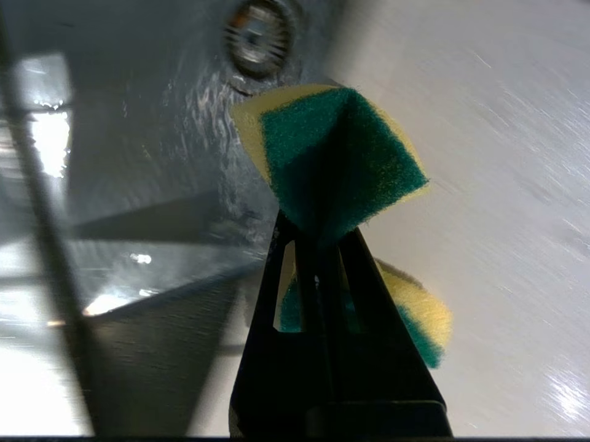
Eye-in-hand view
How far from the camera would you say pixel (x=155, y=350) is? Tell me briefly.
Answer:
The z-distance from the camera to pixel (x=155, y=350) is 382 millimetres.
Quick sanity check: pixel (x=209, y=236) more than 340 millimetres out from the camera? (Y/N)
Answer:
Y
What's the difference between how far pixel (x=576, y=213) is and how far pixel (x=204, y=70) is from the camera? Tell me briefly.
Answer:
Compared with pixel (x=204, y=70), pixel (x=576, y=213) is farther from the lens by 158 millimetres.
how far between pixel (x=15, y=106) and pixel (x=204, y=70)
Tell me briefly.
Answer:
Pixel (x=15, y=106) and pixel (x=204, y=70) are 170 millimetres apart.
